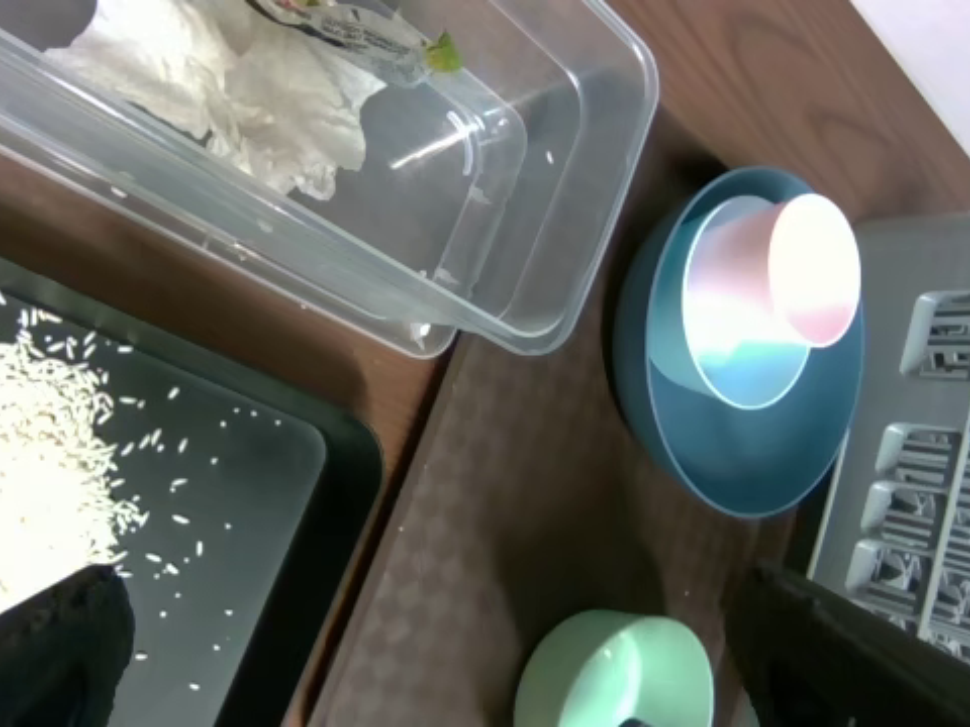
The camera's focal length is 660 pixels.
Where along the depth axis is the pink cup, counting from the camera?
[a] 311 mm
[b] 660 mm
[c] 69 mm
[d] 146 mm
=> [a] 311 mm
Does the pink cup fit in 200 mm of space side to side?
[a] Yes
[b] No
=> [a] Yes
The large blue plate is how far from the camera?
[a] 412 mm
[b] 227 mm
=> [a] 412 mm
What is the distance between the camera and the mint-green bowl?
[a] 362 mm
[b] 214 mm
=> [a] 362 mm
